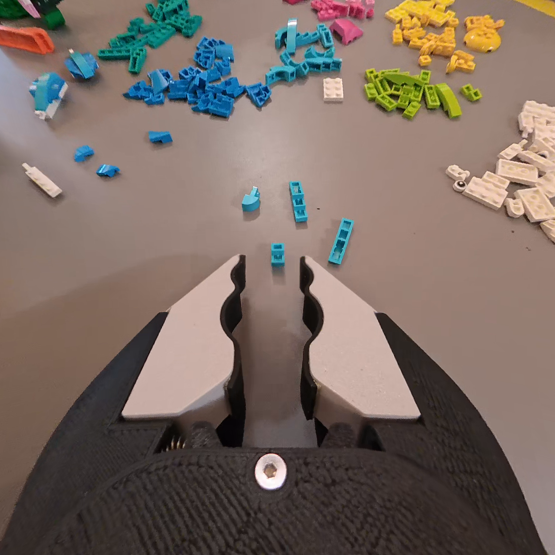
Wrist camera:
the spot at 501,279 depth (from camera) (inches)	6.5
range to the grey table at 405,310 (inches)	6.3
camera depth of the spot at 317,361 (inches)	3.0
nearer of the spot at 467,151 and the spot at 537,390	spot at 537,390
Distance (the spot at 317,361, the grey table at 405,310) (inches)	4.1
